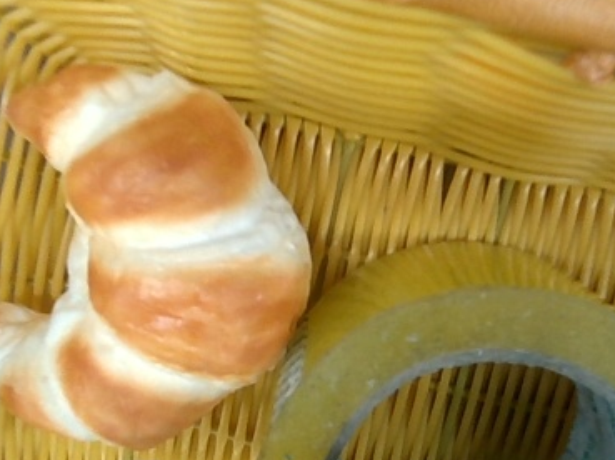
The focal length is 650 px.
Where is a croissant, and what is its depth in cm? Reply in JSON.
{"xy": [184, 302], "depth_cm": 14.3}
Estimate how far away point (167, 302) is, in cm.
14.3
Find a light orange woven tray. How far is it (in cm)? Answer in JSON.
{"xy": [402, 72], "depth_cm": 14.4}
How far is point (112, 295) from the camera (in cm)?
14.6
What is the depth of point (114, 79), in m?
0.150
